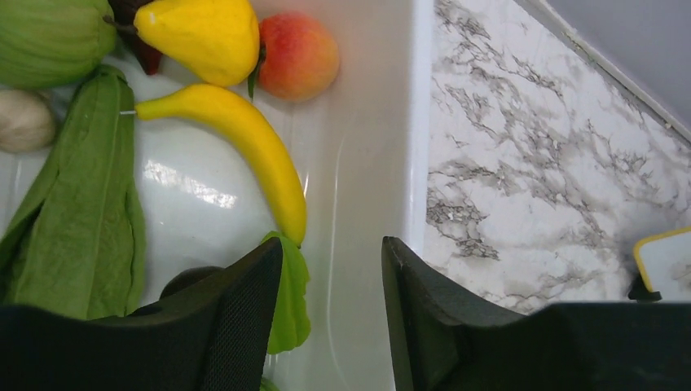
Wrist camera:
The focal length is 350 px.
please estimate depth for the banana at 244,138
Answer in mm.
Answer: 288 mm
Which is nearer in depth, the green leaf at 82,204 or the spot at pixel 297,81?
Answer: the green leaf at 82,204
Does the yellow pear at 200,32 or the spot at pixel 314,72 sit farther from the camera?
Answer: the spot at pixel 314,72
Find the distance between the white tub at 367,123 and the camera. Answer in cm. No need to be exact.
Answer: 27 cm
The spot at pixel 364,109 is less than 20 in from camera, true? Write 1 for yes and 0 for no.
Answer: 1
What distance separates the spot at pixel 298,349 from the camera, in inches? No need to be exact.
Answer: 13 in
